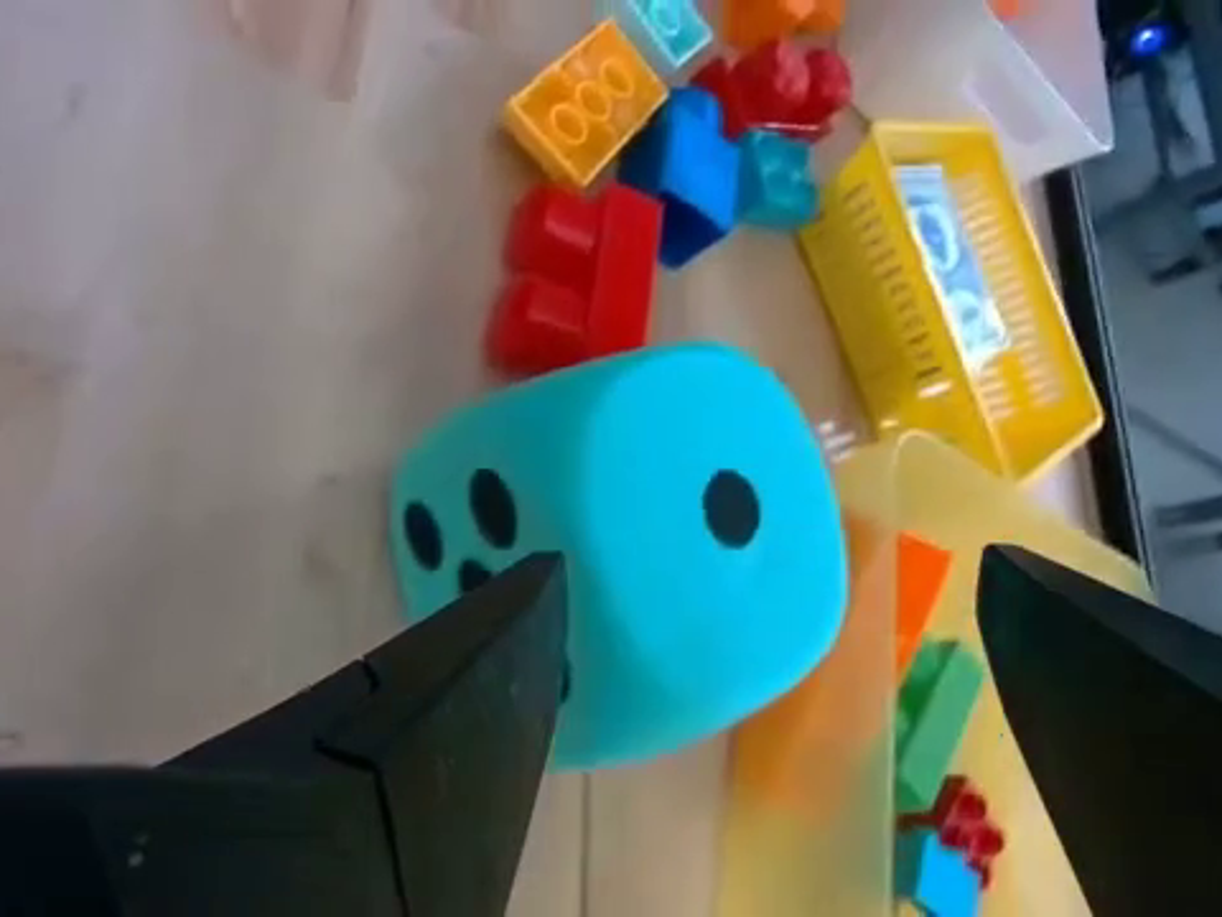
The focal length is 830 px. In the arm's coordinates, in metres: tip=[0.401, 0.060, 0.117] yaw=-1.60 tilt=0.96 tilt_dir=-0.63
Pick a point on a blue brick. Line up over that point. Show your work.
Blue brick: pixel (681, 161)
Spot straight below the gripper: (426, 688)
Offset right in the picture ~ 0.050 m
Offset up in the picture ~ 0.168 m
Picture right, in the arm's axes = (cos(yaw), sin(yaw)) = (cos(-1.60), sin(-1.60)) = (-0.029, -1.000)
Picture up, in the arm's axes = (-sin(yaw), cos(yaw)) = (1.000, -0.029)
Move = offset right * picture right + offset up * picture up = 0.050 * (-0.029, -1.000) + 0.168 * (1.000, -0.029) = (0.167, -0.055) m
Target = tip + move = (0.401, 0.060) + (0.167, -0.055) = (0.568, 0.005) m
Length of the move = sqrt(0.167**2 + (-0.055)**2) = 0.176 m
Lined up before the move (within 0.02 m)? 0.176 >= 0.02, so no
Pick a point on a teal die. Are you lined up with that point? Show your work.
Teal die: pixel (635, 462)
Spot straight below the gripper: (426, 688)
Offset right in the picture ~ 0.006 m
Offset up in the picture ~ 0.036 m
Picture right, in the arm's axes = (cos(yaw), sin(yaw)) = (cos(-1.60), sin(-1.60)) = (-0.029, -1.000)
Picture up, in the arm's axes = (-sin(yaw), cos(yaw)) = (1.000, -0.029)
Move = offset right * picture right + offset up * picture up = 0.006 * (-0.029, -1.000) + 0.036 * (1.000, -0.029) = (0.036, -0.007) m
Target = tip + move = (0.401, 0.060) + (0.036, -0.007) = (0.437, 0.053) m
Length of the move = sqrt(0.036**2 + (-0.007)**2) = 0.037 m
Lined up (within 0.02 m)? 0.037 >= 0.02, so no
